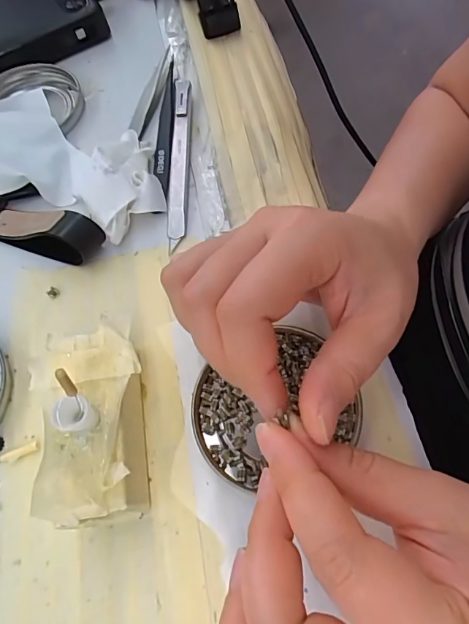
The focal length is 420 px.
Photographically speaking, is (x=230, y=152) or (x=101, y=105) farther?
(x=101, y=105)

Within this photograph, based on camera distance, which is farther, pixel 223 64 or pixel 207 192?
pixel 223 64

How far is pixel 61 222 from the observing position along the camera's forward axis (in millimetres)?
240

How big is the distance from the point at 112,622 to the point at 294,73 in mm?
1182

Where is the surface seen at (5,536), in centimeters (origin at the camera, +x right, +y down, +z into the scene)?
(-10.4, 10.2, 20.8)

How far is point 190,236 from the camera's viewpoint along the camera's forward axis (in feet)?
0.849

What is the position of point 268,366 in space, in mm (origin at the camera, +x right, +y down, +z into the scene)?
(12, 18, 141)

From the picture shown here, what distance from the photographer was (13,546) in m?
0.206

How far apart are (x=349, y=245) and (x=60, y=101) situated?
27.9 cm

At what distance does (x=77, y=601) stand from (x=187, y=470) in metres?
0.068

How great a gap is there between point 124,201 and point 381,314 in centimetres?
16.8

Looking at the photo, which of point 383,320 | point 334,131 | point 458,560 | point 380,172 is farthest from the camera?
point 334,131

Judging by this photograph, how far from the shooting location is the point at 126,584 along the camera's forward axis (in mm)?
194

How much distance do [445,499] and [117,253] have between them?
210 mm

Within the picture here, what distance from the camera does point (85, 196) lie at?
0.256m

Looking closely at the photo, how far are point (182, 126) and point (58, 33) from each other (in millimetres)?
136

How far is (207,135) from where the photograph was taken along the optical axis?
0.290 metres

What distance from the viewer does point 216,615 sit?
0.185m

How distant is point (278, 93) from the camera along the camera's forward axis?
0.978ft

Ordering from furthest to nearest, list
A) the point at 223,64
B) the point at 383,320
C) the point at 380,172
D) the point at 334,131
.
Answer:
the point at 334,131 → the point at 223,64 → the point at 380,172 → the point at 383,320

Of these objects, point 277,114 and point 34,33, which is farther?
point 34,33

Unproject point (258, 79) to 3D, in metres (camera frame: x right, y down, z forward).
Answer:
(0.018, -0.172, 0.302)

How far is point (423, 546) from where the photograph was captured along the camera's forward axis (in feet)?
0.430
